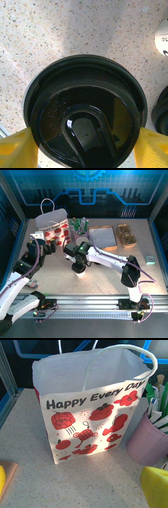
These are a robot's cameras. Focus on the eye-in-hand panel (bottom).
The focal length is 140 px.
How far in the gripper's pointing direction does the gift bag at 87,410 lie beyond the fingertips? Use a full sentence.

The gripper's remaining advance to be level with the gift bag at 87,410 is 17.5 centimeters.

How far must the arm move sideways so the gripper is aligned with the gift bag at 87,410? Use a full sentence.

The horizontal offset in the image from the tool tip to the gift bag at 87,410 is 2.9 centimeters to the right.

